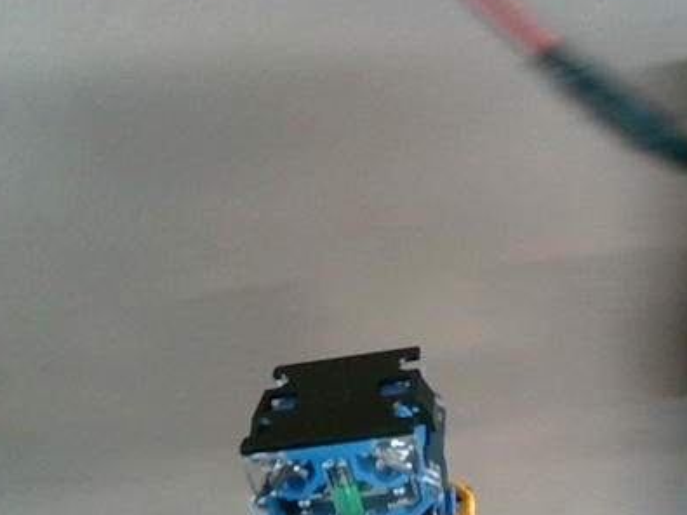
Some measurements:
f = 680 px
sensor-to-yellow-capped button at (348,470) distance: 12.4 cm
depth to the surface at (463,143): 20.6 cm
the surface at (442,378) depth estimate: 23.8 cm
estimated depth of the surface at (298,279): 23.0 cm
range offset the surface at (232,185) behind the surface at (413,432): 9.8 cm
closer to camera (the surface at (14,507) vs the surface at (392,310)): The surface at (392,310)
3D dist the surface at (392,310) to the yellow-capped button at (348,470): 11.0 cm
